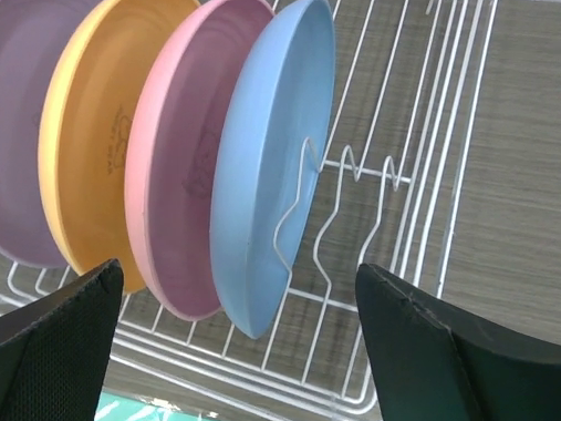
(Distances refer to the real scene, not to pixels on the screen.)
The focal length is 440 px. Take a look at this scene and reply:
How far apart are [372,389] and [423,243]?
0.119 metres

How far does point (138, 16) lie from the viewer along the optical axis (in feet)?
0.809

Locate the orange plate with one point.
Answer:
(92, 130)

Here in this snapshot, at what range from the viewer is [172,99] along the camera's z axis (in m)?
0.207

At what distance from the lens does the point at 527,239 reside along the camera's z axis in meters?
0.349

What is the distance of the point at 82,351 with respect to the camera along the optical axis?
0.108 meters

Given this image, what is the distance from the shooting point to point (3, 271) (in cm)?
37.5

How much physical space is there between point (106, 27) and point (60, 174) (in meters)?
0.081

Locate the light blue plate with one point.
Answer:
[269,152]

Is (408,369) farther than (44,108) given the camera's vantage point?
No

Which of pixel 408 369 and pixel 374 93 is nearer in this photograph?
pixel 408 369

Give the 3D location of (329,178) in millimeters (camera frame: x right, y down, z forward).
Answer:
(41, -27, 380)

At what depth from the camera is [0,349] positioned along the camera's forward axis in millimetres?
73

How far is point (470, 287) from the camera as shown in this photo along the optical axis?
1.116ft

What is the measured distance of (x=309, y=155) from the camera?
1.078 feet

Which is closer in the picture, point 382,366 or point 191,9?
point 382,366

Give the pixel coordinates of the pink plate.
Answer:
(175,174)

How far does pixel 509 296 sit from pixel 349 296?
0.392ft

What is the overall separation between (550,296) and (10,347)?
36.2 centimetres

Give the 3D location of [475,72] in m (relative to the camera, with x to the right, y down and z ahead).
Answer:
(0.175, -0.124, 0.402)
